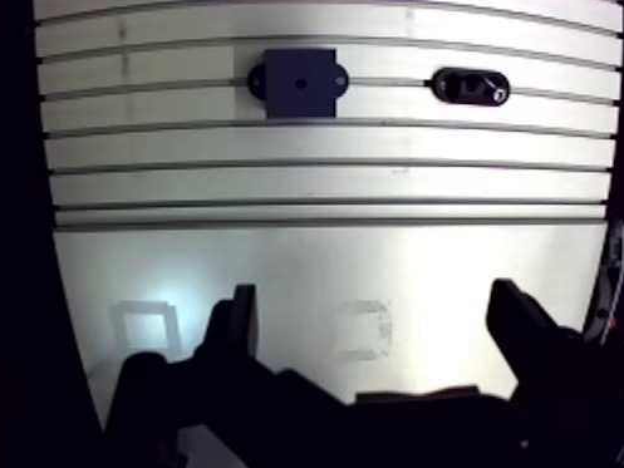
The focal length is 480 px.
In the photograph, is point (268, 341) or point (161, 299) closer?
point (161, 299)

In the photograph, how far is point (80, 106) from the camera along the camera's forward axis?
1.769 feet

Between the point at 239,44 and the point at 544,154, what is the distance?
1.390 ft

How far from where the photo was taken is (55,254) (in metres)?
0.611

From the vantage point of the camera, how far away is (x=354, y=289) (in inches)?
25.17

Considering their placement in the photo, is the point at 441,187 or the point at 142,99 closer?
the point at 142,99

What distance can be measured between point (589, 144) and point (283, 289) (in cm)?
47.9

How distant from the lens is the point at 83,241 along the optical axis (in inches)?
23.14

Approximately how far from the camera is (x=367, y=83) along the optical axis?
560mm

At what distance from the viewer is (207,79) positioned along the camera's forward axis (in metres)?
0.543

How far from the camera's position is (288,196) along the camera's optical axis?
59.9cm

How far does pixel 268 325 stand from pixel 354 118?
0.977 ft

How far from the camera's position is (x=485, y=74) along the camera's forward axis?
0.547 meters

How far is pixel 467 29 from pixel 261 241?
374 millimetres

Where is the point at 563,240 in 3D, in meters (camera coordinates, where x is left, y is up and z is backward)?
(-0.364, -0.008, -0.631)

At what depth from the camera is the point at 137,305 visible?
0.627 meters

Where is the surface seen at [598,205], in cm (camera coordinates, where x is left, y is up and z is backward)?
(-43.0, 4.4, -63.0)

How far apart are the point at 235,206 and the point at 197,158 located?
77 millimetres

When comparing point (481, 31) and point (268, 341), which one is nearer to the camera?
point (481, 31)

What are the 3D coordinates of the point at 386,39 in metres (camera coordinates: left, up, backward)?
(-0.091, 0.234, -0.544)

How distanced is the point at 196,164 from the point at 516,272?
1.518ft
